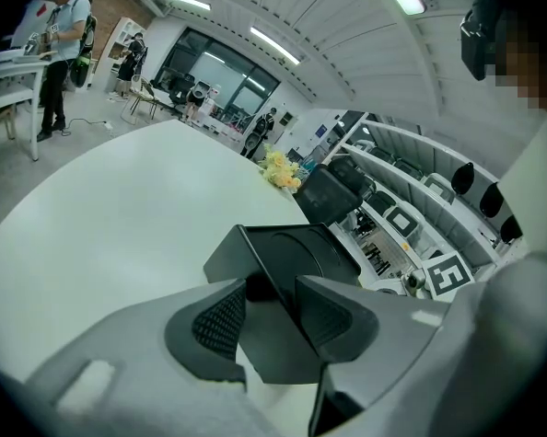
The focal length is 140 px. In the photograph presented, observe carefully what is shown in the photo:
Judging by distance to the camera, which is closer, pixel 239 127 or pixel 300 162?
pixel 239 127

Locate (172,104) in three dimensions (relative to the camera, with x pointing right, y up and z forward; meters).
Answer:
(-2.814, 3.205, 2.658)

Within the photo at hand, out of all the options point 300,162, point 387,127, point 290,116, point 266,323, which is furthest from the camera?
point 300,162

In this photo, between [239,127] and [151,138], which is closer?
[151,138]

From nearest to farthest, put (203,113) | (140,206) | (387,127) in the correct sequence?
(140,206), (387,127), (203,113)

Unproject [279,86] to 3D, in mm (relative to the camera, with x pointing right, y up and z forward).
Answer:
(226, 4056, 3297)

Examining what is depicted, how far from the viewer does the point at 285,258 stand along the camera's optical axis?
0.126 m

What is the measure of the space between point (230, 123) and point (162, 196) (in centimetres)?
481.5

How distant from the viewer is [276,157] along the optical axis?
0.542 metres

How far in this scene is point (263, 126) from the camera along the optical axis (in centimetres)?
308.7

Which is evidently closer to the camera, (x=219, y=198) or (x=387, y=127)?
(x=219, y=198)

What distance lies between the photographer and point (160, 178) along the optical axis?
20.0cm

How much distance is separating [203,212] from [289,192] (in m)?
0.497

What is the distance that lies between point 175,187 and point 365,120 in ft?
7.264

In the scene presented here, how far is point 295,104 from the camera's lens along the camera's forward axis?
3699 millimetres

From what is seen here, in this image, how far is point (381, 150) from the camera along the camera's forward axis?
1273 millimetres

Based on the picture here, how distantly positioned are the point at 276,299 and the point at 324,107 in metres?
5.147

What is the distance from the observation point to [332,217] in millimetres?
1186

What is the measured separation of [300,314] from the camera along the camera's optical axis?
0.094 m

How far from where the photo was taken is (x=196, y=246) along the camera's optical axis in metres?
0.175

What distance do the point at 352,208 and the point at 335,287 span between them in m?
1.230

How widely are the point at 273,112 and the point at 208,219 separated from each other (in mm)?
4482

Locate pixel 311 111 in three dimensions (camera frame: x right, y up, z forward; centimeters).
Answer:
(133.6, 362.4, 395.2)
